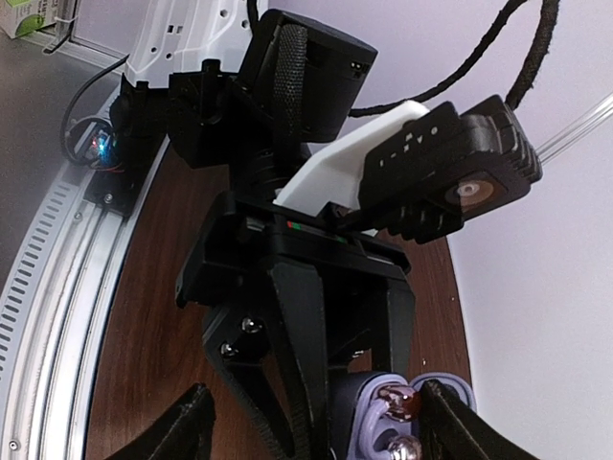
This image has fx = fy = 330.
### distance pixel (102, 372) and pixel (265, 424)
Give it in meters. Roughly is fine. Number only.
0.27

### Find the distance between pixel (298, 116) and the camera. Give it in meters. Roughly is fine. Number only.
0.15

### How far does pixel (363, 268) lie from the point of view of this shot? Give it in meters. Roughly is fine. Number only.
0.13

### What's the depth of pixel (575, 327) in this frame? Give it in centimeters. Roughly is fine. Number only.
48

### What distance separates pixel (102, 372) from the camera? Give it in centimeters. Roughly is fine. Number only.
27

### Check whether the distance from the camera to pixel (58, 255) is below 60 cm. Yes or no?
Yes

